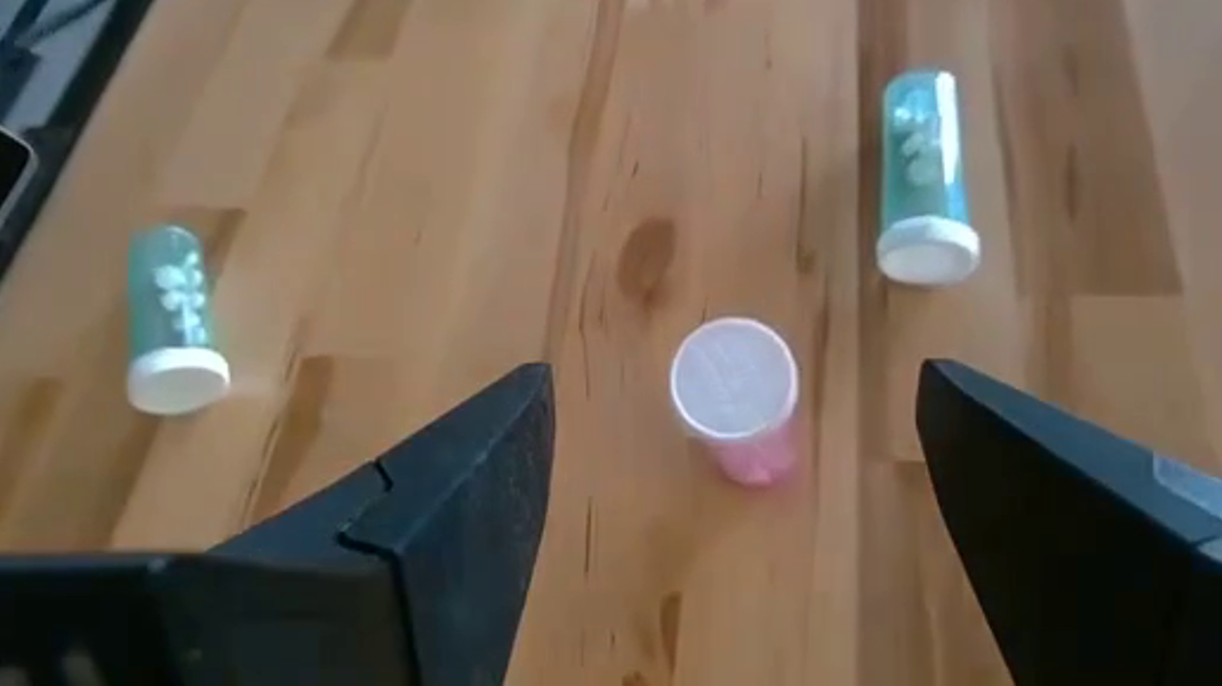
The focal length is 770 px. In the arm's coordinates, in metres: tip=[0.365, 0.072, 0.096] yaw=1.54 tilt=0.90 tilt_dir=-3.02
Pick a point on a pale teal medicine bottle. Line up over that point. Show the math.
Pale teal medicine bottle: pixel (931, 243)
Where the gripper would land: (790, 533)
Offset right in the image ~ 0.044 m
Offset up in the image ~ 0.069 m
Image right, in the arm's axes = (cos(yaw), sin(yaw)) = (cos(1.54), sin(1.54)) = (0.031, 1.000)
Image up, in the arm's axes = (-sin(yaw), cos(yaw)) = (-1.000, 0.031)
Move = offset right * image right + offset up * image up = 0.044 * (0.031, 1.000) + 0.069 * (-1.000, 0.031) = (-0.068, 0.046) m
New position = tip + move = (0.365, 0.072) + (-0.068, 0.046) = (0.297, 0.118) m
Distance to move = sqrt((-0.068)**2 + 0.046**2) = 0.082 m
Lined up to begin with (within 0.02 m)? 0.082 >= 0.02, so no
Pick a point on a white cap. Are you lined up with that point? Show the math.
White cap: pixel (176, 376)
Where the gripper would land: (790, 533)
Offset right in the image ~ -0.181 m
Offset up in the image ~ 0.046 m
Image right, in the arm's axes = (cos(yaw), sin(yaw)) = (cos(1.54), sin(1.54)) = (0.031, 1.000)
Image up, in the arm's axes = (-sin(yaw), cos(yaw)) = (-1.000, 0.031)
Move = offset right * image right + offset up * image up = -0.181 * (0.031, 1.000) + 0.046 * (-1.000, 0.031) = (-0.052, -0.180) m
New position = tip + move = (0.365, 0.072) + (-0.052, -0.180) = (0.313, -0.108) m
Distance to move = sqrt((-0.052)**2 + (-0.180)**2) = 0.187 m
Lined up (within 0.02 m)? 0.187 >= 0.02, so no
